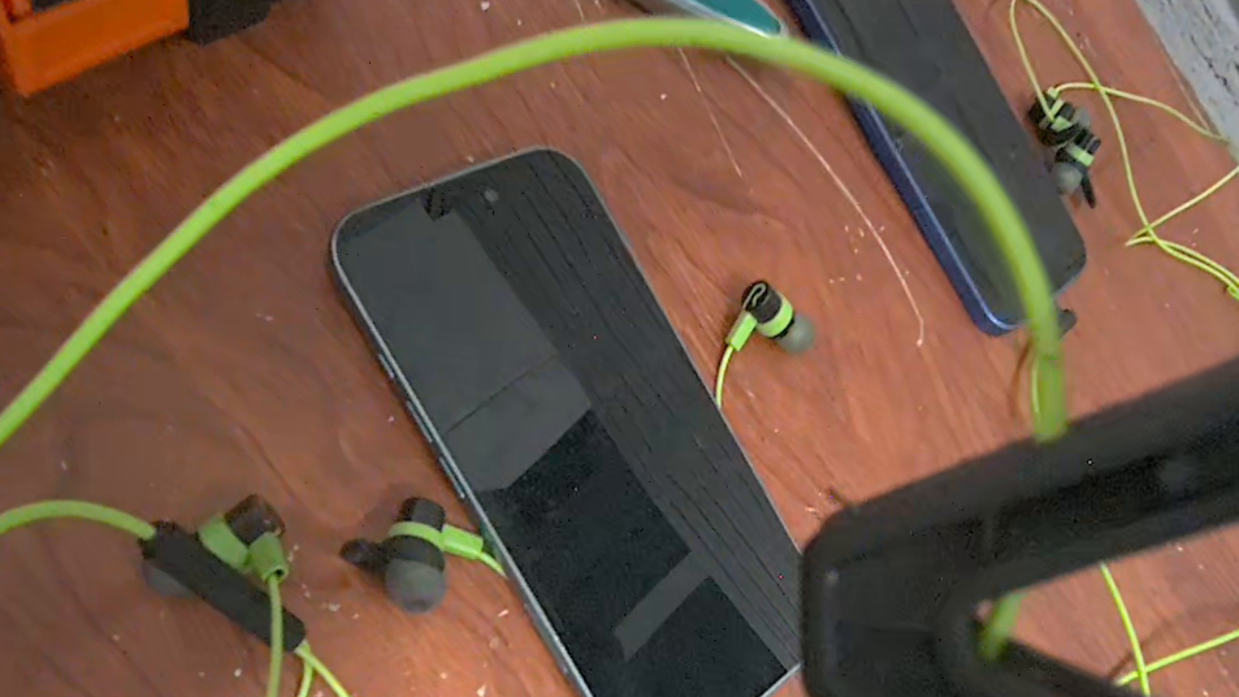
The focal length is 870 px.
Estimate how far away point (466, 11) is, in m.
0.24
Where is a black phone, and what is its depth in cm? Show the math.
Pixel: (562, 459)
Edges: (482, 534), (715, 402)
Size in the image = sqrt((715 - 482)^2 + (534 - 402)^2) = 268 px
Actual size: about 6.9 cm
Depth = focal length * actual size / size in the image = 870 * 6.9 / 268 = 22.4 cm
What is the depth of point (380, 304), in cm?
20.3
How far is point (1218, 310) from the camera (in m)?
0.39
